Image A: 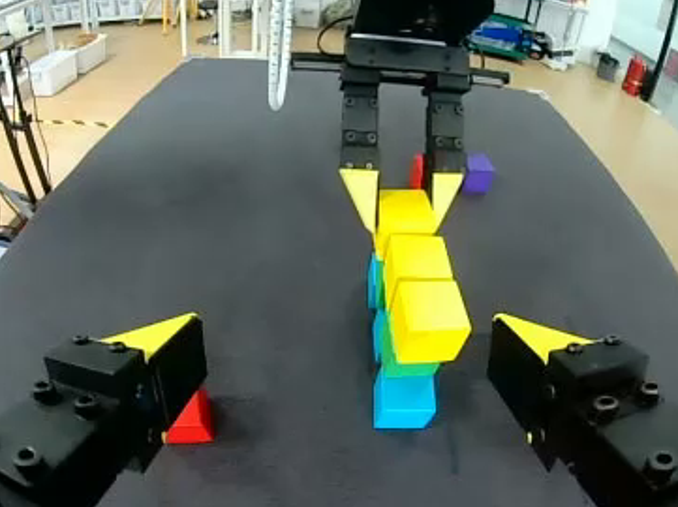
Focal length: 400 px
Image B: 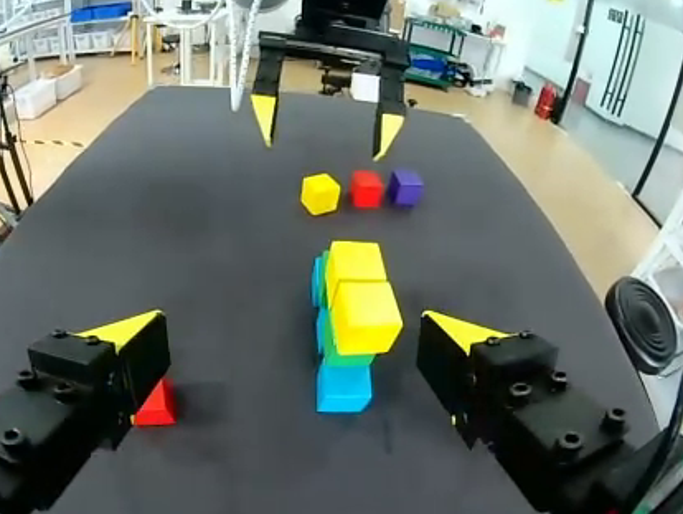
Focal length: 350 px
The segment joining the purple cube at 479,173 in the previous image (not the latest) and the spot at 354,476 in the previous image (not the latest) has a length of 31 cm.
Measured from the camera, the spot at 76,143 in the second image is 165 cm away.
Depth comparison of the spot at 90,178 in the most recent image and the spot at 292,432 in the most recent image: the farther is the spot at 90,178 in the most recent image.
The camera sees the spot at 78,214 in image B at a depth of 30 cm.
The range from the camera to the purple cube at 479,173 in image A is 38 cm.
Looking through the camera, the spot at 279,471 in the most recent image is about 19 cm away.
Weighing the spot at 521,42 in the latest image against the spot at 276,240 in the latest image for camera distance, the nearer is the spot at 276,240 in the latest image.
